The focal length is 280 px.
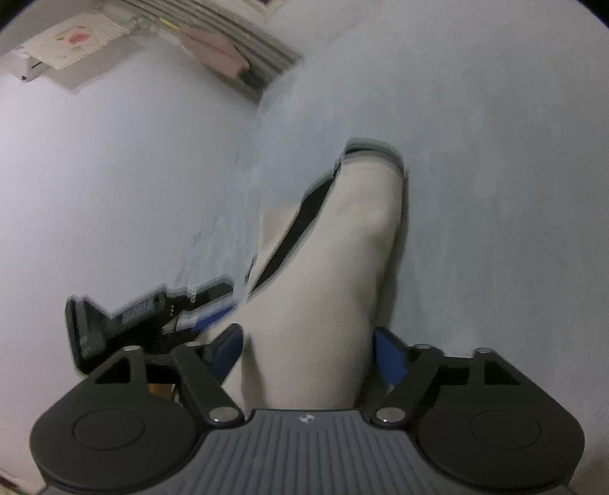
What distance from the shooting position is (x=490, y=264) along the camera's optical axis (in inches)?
5.53

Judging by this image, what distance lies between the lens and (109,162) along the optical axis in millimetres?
1232

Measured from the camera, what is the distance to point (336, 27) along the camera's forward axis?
5.612 feet

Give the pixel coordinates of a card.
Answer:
(72, 38)

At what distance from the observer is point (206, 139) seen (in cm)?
178.2

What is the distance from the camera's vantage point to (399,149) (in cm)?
26.0

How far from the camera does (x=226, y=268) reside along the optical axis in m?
0.487

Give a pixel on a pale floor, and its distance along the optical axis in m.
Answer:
[95, 171], 1.164 m

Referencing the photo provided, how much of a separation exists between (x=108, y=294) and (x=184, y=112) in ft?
4.606

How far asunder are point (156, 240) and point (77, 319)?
1.282 metres

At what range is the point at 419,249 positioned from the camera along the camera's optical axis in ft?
0.621

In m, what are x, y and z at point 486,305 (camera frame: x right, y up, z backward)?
(0.099, -0.023, -0.133)

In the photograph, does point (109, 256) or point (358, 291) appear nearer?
point (358, 291)

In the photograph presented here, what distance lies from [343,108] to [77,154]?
1540mm

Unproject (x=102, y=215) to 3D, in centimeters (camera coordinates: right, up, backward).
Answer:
(-105.5, 25.5, -115.6)

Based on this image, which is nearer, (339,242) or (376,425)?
(376,425)

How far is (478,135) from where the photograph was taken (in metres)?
0.184

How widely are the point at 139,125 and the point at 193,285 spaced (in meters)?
1.506

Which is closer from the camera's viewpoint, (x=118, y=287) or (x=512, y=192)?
(x=512, y=192)
